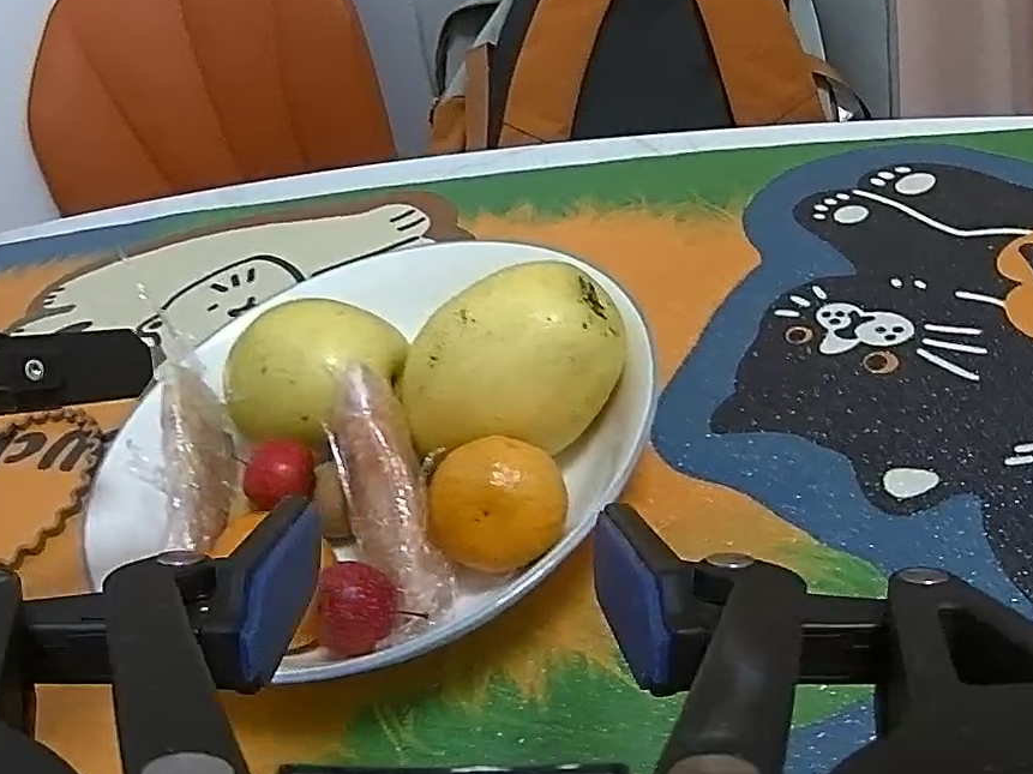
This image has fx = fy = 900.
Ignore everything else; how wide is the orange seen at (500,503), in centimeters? 4.0 centimeters
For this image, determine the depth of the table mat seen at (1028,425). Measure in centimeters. 24.2 centimeters
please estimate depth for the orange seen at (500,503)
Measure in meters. 0.242 meters
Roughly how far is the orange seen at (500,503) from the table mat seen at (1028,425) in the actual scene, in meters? 0.172 meters
